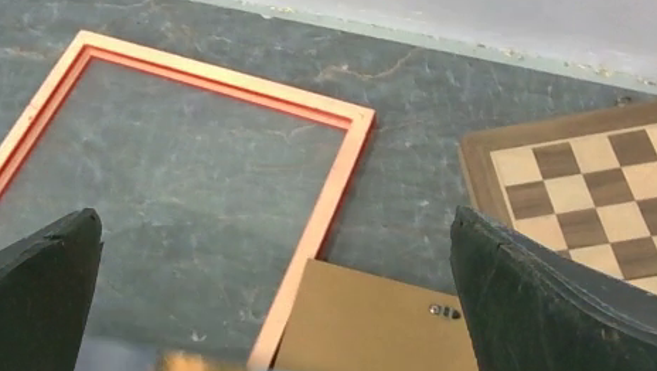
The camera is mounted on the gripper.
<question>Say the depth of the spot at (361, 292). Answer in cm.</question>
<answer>48.1cm</answer>
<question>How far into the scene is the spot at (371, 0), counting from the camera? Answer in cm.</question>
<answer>60.3cm</answer>
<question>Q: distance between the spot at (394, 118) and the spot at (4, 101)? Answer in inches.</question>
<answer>16.2in</answer>
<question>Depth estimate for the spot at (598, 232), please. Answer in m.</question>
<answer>0.483m</answer>
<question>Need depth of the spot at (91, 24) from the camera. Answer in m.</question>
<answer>0.659m</answer>
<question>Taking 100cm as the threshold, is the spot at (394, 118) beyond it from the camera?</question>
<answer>no</answer>
